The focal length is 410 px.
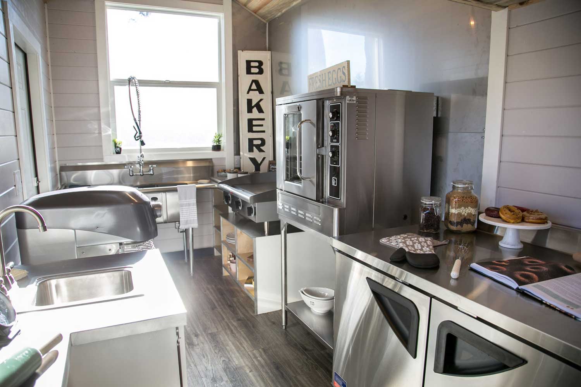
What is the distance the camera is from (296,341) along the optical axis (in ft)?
8.91

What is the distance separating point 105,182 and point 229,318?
6.85 feet

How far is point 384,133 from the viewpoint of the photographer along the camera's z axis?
2.14 meters

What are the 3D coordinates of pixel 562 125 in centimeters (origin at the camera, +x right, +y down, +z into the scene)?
(114, -28, 171)

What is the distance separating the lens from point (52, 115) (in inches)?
154

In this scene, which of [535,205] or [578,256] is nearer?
[578,256]

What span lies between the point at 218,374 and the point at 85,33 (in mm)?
3469

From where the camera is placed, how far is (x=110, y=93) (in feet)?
13.7

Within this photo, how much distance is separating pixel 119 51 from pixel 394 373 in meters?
4.06

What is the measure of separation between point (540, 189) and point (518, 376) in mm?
1014

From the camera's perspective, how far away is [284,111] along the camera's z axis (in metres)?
2.59

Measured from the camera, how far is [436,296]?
1366mm

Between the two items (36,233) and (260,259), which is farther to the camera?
(260,259)

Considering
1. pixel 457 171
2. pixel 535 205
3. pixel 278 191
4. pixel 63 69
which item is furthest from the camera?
pixel 63 69

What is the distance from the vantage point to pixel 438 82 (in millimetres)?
2322

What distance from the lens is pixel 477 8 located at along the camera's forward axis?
203 cm

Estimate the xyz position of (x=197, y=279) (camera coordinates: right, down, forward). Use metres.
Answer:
(-0.89, 0.82, 3.89)

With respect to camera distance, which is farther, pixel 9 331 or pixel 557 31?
pixel 557 31

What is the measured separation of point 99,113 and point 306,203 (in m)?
2.83

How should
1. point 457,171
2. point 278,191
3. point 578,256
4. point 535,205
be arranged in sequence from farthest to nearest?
point 278,191
point 457,171
point 535,205
point 578,256

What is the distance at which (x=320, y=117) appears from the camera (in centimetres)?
223

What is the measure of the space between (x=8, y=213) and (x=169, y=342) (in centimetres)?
59

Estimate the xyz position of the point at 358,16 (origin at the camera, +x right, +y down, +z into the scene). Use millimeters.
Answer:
(493, -1277, 2939)
